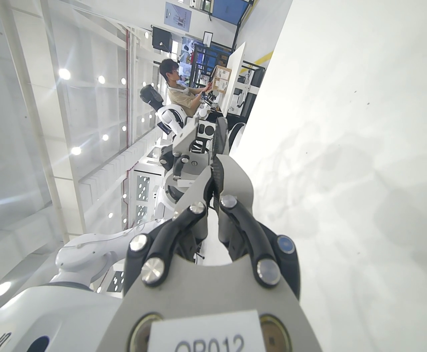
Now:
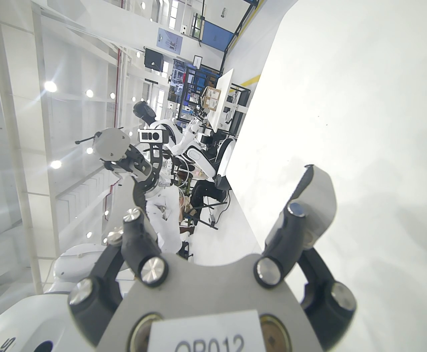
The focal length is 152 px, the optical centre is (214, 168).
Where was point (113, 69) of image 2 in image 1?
[122, 53]
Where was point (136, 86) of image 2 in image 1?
[146, 69]
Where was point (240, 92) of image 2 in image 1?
[253, 71]
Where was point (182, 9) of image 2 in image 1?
out of view
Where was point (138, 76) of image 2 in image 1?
[147, 58]
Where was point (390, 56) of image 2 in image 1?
out of view
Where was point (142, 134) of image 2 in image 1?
moved
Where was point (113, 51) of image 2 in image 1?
[122, 32]
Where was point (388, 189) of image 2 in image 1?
out of view
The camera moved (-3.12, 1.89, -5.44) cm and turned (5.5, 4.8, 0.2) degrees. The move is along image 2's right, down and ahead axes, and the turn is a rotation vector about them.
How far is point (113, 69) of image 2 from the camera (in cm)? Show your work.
Match in image 1: (122, 53)
Lens distortion: small
Corrected for the turn = (122, 53) rotated by (-5.5, -4.8, -0.2) degrees = (110, 69)
Shift in x = 110 − 113 = -3 px, too small to triangulate
Depth by eye ≈ 504.5 cm
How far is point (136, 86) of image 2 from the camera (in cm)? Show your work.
Match in image 1: (146, 69)
Lens distortion: small
Corrected for the turn = (146, 69) rotated by (-5.5, -4.8, -0.2) degrees = (134, 85)
Shift in x = 134 − 136 = -2 px, too small to triangulate
Depth by eye ≈ 535.7 cm
